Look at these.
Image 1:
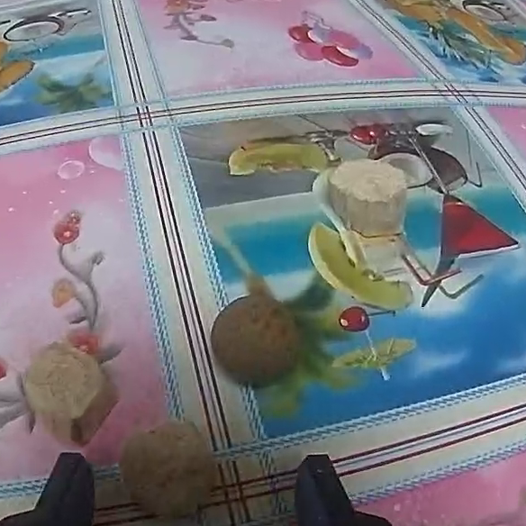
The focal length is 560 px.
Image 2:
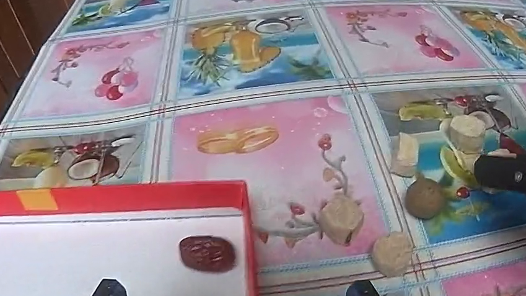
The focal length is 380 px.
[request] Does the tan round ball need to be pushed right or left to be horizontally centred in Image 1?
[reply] Right.
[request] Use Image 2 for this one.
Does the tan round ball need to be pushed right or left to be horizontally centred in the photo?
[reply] Left.
